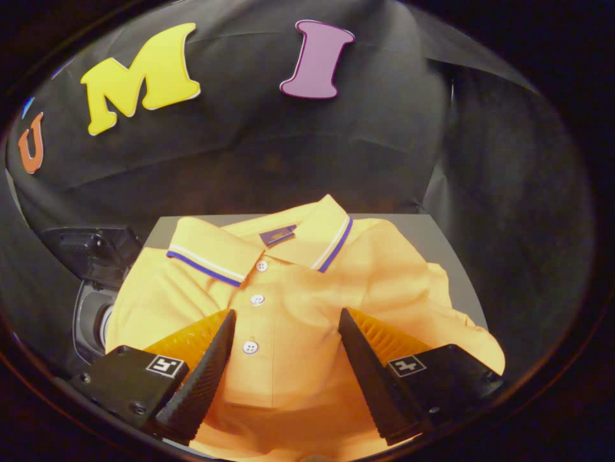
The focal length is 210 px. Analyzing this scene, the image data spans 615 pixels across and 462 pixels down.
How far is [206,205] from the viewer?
0.601 meters

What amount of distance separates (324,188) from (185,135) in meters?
0.448

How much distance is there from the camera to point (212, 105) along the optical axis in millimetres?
358

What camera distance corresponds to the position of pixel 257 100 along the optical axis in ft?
1.247

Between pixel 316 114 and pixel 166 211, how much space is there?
583mm

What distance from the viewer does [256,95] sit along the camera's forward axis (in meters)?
0.368

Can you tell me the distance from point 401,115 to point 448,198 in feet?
0.878

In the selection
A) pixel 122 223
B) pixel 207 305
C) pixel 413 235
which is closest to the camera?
pixel 207 305

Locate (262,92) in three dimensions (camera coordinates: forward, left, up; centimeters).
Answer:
(36.3, 9.6, 37.1)

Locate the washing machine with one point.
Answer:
(91, 315)

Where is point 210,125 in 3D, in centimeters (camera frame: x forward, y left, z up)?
(40.1, 23.2, 30.0)

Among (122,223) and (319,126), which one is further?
(122,223)

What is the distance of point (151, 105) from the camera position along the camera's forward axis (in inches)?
11.31

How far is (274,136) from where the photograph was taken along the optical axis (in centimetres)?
47.3

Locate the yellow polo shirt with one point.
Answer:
(292, 301)

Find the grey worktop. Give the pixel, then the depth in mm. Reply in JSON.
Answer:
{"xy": [439, 241], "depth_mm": 191}

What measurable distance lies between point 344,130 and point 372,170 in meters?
0.148

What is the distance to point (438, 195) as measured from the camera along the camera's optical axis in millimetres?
465

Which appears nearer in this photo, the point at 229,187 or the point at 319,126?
the point at 319,126

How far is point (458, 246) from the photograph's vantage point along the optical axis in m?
0.434
